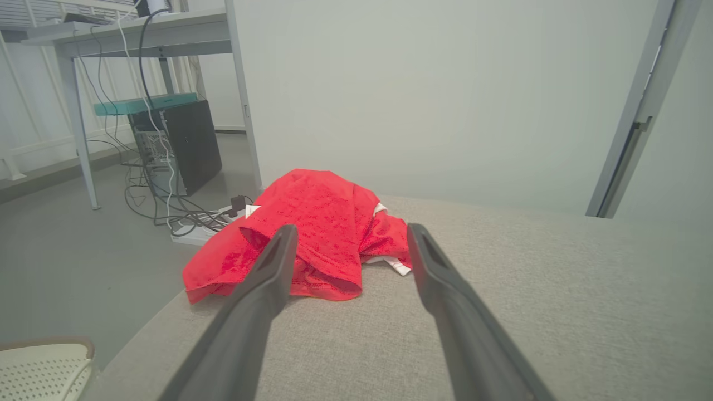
**what depth is the spot at (489, 60) at
Tell me briefly.**
24.0 inches.

**distance from camera to the spot at (376, 221)? Tell me briefly.**
It's about 13.7 inches away.

**Are the camera and the spot at (293, 358) more than 3.9 inches apart? Answer yes or no.**
Yes

**How far into the scene is the spot at (586, 131), counting from the camera? Tell me briefly.**
It's about 24.4 inches away.

**Estimate the distance between the camera and the spot at (77, 294). Tell me briefly.**
30.2 inches or so.

**Tell me how far it is between the spot at (94, 121) and the spot at (77, 294). Tell me briefly.**
I'd say 57.5 inches.

**Distance of the spot at (213, 161) from the lens? Tell me briefly.**
The camera is 60.8 inches from the spot at (213, 161).

**Please report the distance between the lens and the spot at (94, 121). Tell me briefly.**
I'd say 64.8 inches.

